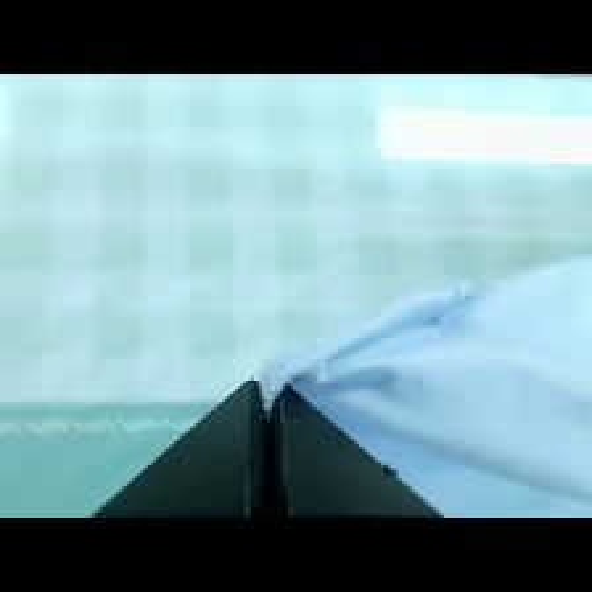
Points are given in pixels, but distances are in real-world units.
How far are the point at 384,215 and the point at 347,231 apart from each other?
0.043 metres

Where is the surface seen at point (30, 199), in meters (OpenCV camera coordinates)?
(-0.218, -0.095, 0.564)

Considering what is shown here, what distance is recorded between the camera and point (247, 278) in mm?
569

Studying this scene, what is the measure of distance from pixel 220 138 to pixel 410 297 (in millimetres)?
240

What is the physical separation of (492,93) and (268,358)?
390mm

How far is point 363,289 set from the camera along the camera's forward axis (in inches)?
22.88

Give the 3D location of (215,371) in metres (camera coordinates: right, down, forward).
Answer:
(-0.050, 0.054, 0.530)

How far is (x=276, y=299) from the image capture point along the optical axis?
564 millimetres

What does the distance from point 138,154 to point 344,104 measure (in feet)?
0.719

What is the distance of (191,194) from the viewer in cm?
59.7

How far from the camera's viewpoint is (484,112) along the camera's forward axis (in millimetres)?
674

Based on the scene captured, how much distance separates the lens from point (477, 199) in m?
0.642

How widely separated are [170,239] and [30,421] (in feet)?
0.641

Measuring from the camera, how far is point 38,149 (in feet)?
1.911

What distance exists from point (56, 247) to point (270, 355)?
209 mm

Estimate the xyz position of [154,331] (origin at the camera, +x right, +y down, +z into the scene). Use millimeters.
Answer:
(-102, 21, 536)

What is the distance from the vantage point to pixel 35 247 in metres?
0.549

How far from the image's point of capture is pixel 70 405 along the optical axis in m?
0.500
